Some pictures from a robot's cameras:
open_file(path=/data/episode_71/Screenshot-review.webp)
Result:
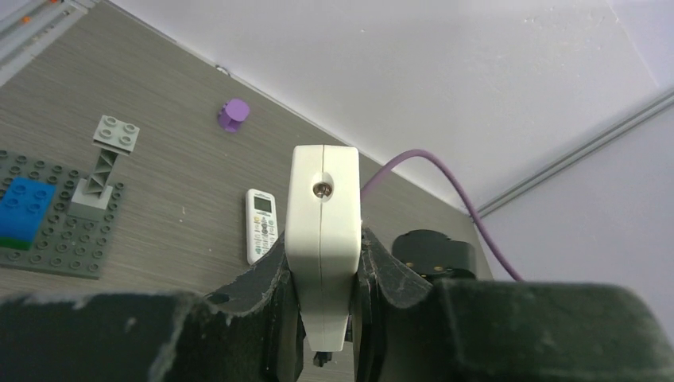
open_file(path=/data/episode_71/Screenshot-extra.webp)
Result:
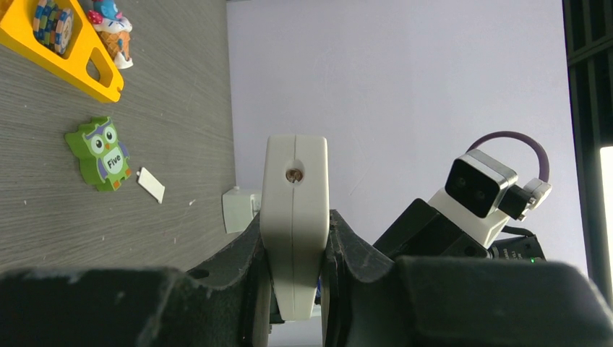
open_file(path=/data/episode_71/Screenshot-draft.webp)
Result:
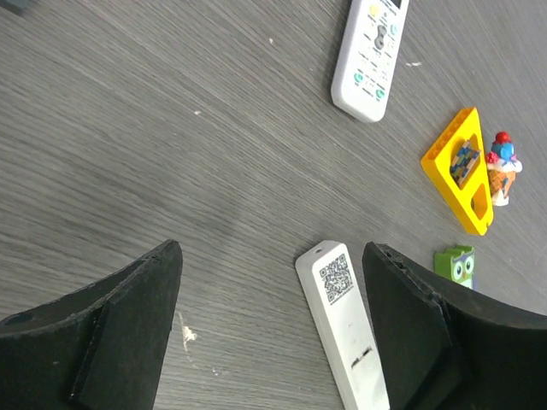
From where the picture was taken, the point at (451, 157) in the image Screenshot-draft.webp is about 14 inches away.
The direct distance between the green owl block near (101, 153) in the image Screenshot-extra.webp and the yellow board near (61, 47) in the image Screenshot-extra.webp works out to 4 inches.
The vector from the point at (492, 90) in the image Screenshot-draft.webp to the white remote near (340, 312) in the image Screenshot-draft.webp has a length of 13 inches.
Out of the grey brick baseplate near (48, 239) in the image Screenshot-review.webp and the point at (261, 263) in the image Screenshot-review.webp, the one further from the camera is the grey brick baseplate near (48, 239) in the image Screenshot-review.webp.
